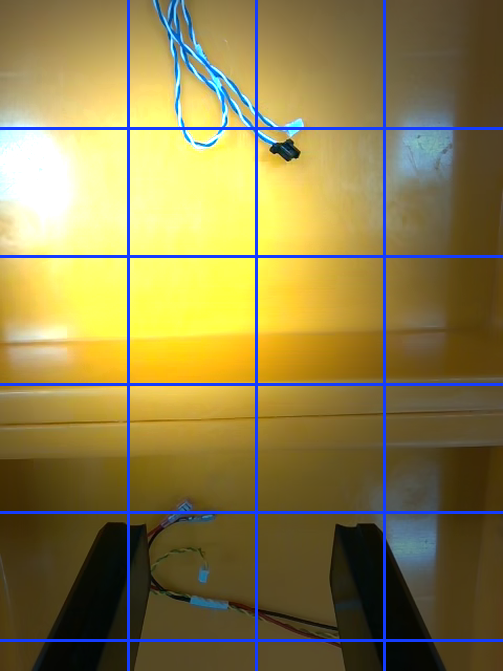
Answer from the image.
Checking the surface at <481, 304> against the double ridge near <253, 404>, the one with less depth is the double ridge near <253, 404>.
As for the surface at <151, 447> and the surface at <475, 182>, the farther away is the surface at <475, 182>.
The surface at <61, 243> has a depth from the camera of 22 centimetres.
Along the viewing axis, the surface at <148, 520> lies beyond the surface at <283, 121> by 5 centimetres.
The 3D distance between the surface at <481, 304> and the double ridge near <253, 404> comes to 14 centimetres.
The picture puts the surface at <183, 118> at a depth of 20 centimetres.
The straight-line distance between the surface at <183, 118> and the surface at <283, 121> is 5 centimetres.
